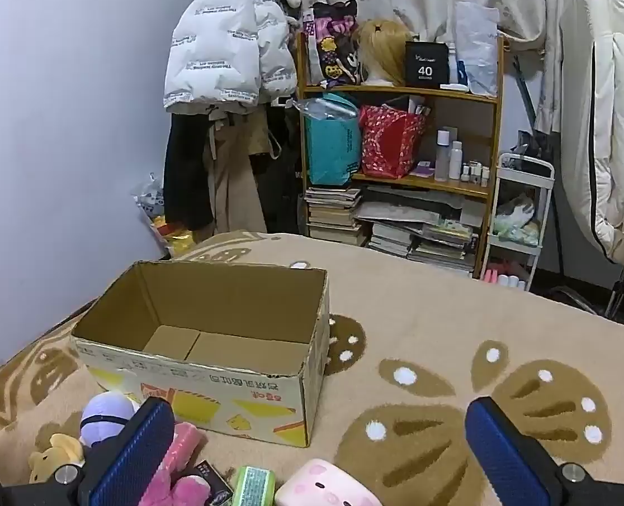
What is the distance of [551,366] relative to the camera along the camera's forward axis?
347mm

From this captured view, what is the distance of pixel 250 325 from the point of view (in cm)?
40.8

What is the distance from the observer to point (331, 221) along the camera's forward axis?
1298mm

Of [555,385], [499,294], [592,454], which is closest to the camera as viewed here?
[592,454]

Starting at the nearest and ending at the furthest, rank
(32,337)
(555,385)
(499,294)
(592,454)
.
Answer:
1. (592,454)
2. (555,385)
3. (499,294)
4. (32,337)

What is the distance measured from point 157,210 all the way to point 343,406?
1.162 metres

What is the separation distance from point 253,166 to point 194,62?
0.508m

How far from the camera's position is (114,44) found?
1002 mm

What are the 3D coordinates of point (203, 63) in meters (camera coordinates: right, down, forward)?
(-0.319, -0.573, 0.884)

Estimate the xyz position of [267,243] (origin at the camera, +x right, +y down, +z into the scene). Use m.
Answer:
(-0.089, -0.020, 0.689)

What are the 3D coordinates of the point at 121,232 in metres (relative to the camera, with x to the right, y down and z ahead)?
(-0.771, -0.107, 1.253)

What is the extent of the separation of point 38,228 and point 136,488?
1.282 meters

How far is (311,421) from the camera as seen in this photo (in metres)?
0.293

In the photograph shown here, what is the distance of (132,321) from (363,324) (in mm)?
301

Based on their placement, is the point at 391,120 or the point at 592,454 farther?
the point at 391,120

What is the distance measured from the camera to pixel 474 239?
1158 millimetres

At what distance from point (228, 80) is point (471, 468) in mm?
1042

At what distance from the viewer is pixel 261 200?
1.372 m

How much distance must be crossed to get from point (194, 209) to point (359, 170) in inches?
24.57

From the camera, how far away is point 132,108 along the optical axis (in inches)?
45.68

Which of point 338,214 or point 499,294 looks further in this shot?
point 338,214

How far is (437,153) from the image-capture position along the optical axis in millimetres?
1130

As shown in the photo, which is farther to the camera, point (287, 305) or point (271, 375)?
point (287, 305)
